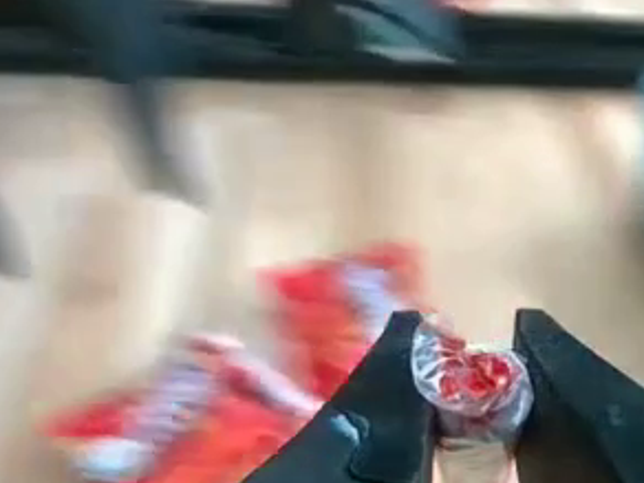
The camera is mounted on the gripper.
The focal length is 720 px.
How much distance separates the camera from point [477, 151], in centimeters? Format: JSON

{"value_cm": 42.3}

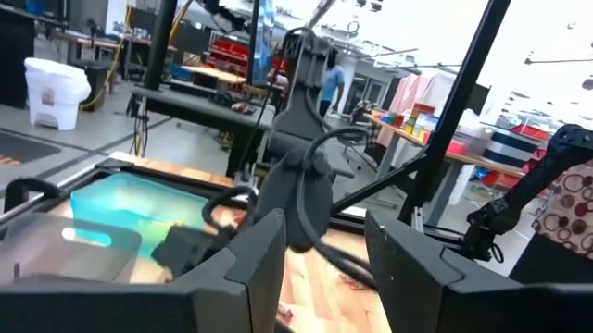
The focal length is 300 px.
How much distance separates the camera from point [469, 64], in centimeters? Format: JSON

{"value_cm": 63.4}

